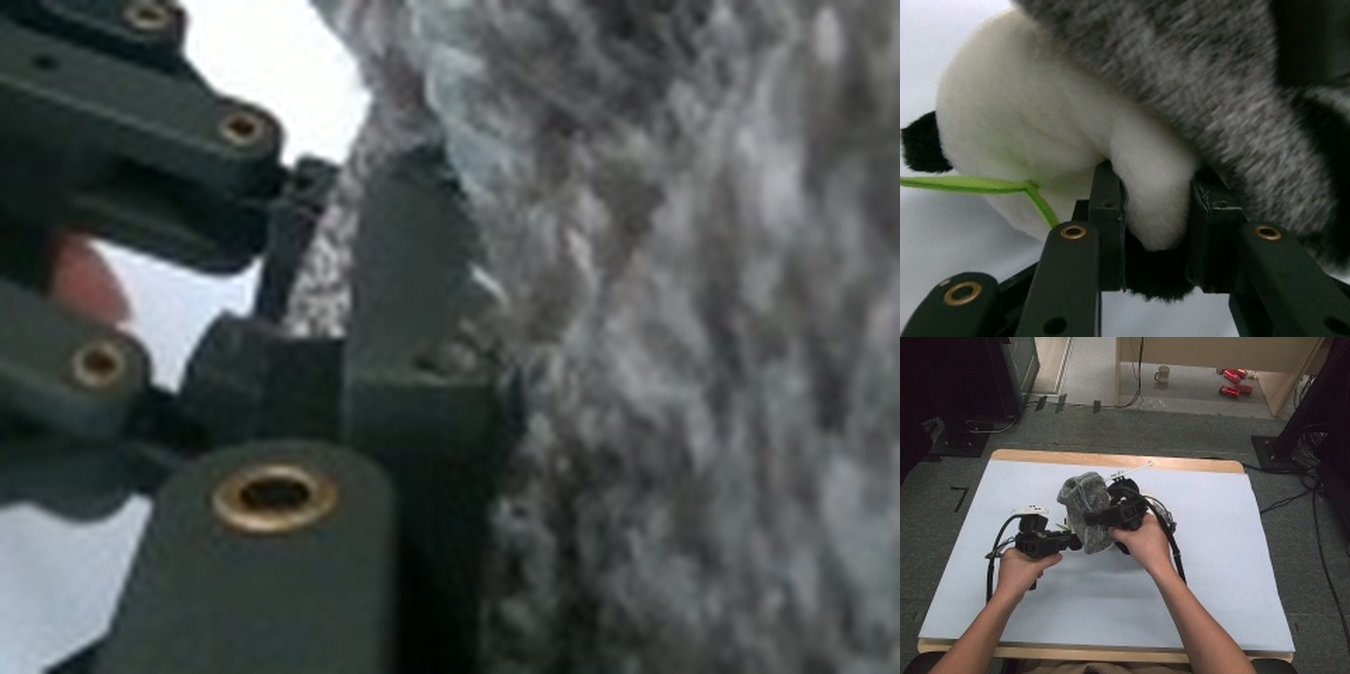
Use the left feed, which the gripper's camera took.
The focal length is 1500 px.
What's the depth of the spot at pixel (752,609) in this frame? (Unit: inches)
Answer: It's roughly 2.7 inches from the lens.
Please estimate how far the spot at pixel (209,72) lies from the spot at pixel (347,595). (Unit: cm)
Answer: Best guess: 27.6 centimetres.
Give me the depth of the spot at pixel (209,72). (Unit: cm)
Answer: About 33.2 centimetres.
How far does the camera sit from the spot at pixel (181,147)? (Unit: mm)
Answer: 169 millimetres.
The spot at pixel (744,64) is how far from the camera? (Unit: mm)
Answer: Maybe 65 millimetres.
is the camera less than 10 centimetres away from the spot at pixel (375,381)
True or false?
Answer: true
